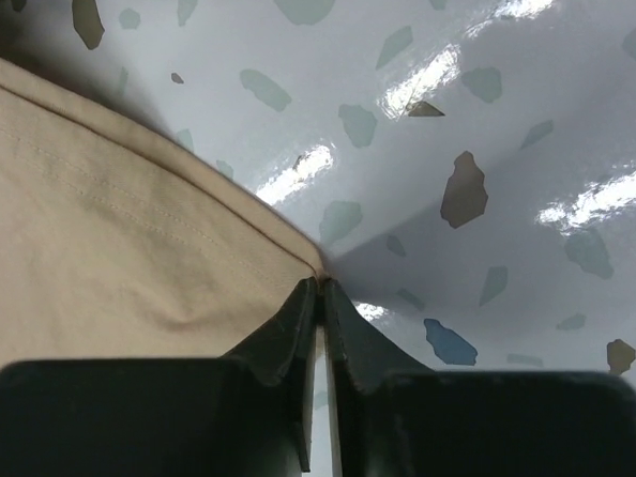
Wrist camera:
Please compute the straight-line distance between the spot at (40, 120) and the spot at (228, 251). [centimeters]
9.3
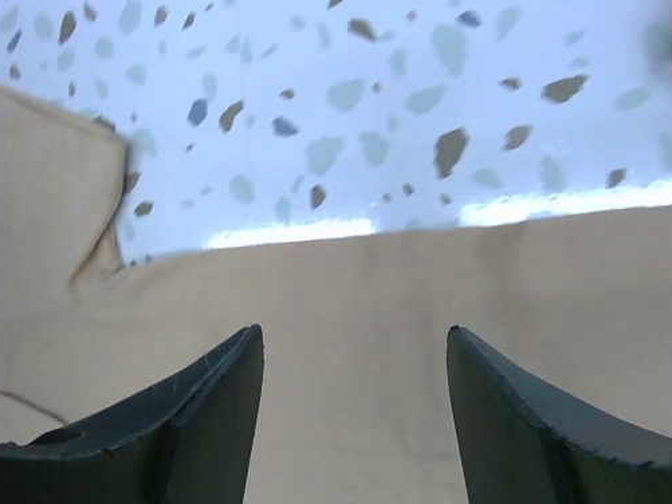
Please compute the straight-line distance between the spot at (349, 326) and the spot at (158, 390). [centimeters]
18.9
